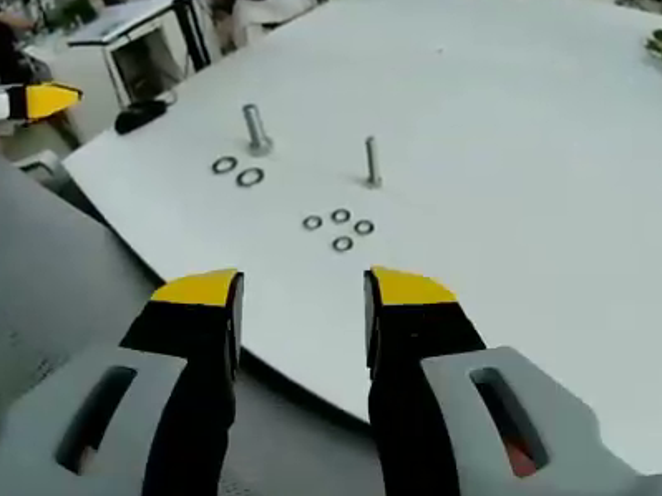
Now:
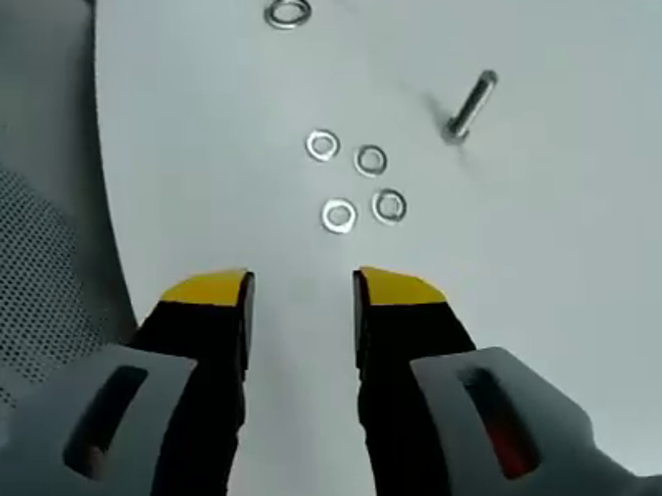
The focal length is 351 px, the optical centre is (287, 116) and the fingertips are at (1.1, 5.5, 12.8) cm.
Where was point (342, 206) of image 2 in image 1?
[340, 240]
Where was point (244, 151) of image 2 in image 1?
[271, 247]
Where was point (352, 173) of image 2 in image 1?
[334, 225]
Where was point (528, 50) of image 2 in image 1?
[400, 118]
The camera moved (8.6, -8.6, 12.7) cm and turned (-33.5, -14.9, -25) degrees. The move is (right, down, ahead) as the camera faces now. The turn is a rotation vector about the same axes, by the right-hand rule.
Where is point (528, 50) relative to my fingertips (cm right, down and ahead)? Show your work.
Match in image 1: (400, 118)
Lens distortion: too large to triangulate
Depth ≈ 22.7 cm
Right of the camera ≈ 19.1 cm
Down from the camera ≈ -5.2 cm
From the fingertips = (right, down, depth) - fingertips = (19.1, -5.2, 22.7) - (1.1, 5.5, 12.8) = (18.0, -10.7, 9.9) cm
Between the fingers? no
